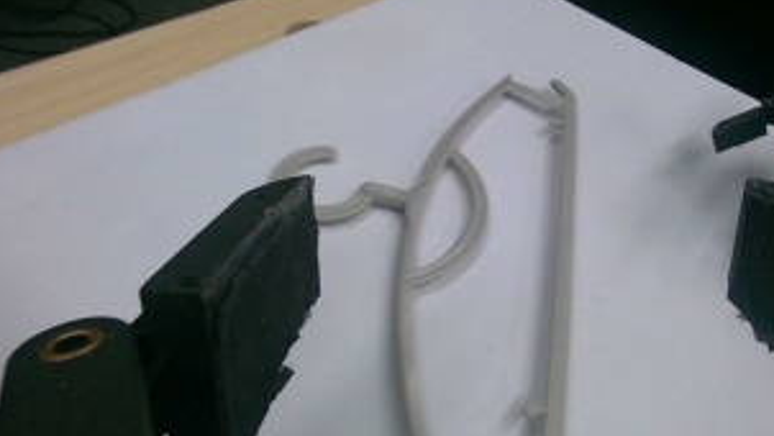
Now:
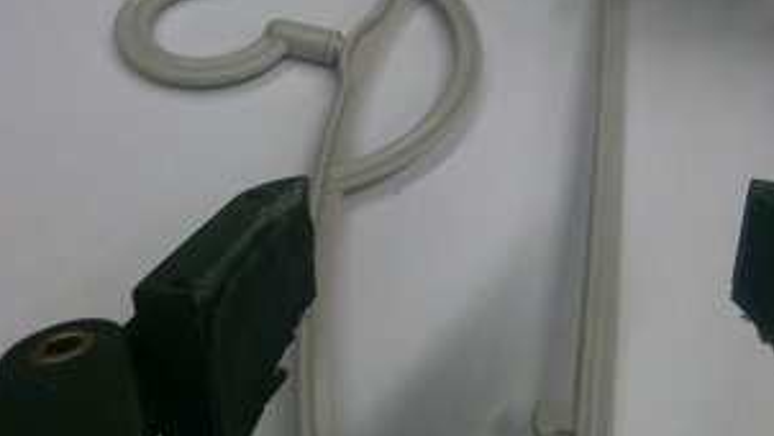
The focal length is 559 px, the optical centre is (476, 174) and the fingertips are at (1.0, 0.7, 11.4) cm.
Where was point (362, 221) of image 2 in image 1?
[424, 305]
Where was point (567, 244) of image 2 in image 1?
[541, 318]
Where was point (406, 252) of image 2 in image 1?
[449, 323]
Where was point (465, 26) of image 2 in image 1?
[477, 185]
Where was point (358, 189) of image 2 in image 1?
[420, 286]
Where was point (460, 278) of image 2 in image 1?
[480, 336]
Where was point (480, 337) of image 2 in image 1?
[493, 367]
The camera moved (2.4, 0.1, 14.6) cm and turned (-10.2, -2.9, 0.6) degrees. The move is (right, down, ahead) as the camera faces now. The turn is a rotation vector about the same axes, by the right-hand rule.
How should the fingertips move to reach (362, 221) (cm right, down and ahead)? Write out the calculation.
In image 1: (424, 305)
Lens distortion: small
Without the rotation = (424, 305) rotated by (10.2, 2.9, -0.6) degrees = (454, 203)
Parallax in x = 454 − 362 = 92 px
Pixels from centre = 454 − 476 = -22 px
Depth = (focal length × move right − pixels from centre × move ahead) / parallax = (559 × 2.4 − (-22) × 14.6) / 92 = (1341.6 − (-321.2)) / 92 = 1662.8 / 92 = 18.1 cm
Right of the camera = (x − centre x) × depth / focal length = (362 − 476) × 18.1 / 559 = -3.7 cm
Down from the camera = (y − centre y) × depth / focal length = (221 − 174) × 18.1 / 559 = 1.5 cm
From the fingertips = (right, down, depth) − fingertips = (-3.7, 1.5, 18.1) − (1.0, 0.7, 11.4) = (-4.7, 0.8, 6.7) cm
Would closing now pinch that exact spot? no
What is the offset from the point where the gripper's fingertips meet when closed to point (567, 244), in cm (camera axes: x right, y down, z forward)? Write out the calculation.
In image 1: (541, 318)
Lens distortion: small
Without the rotation = (541, 318) rotated by (10.2, 2.9, -0.6) degrees = (569, 215)
Parallax in y = 215 − 244 = -29 px
Pixels from centre = 215 − 174 = 41 px
Depth = (focal length × move down − pixels from centre × move ahead) / parallax = (559 × 0.1 − 41 × 14.6) / (-29) = (55.9 − 598.6) / (-29) = -542.7 / (-29) = 18.7 cm
Right of the camera = (x − centre x) × depth / focal length = (567 − 476) × 18.7 / 559 = 3.0 cm
Down from the camera = (y − centre y) × depth / focal length = (244 − 174) × 18.7 / 559 = 2.3 cm
From the fingertips = (right, down, depth) − fingertips = (3.0, 2.3, 18.7) − (1.0, 0.7, 11.4) = (2.0, 1.6, 7.3) cm
Would closing now pinch that exact spot? no
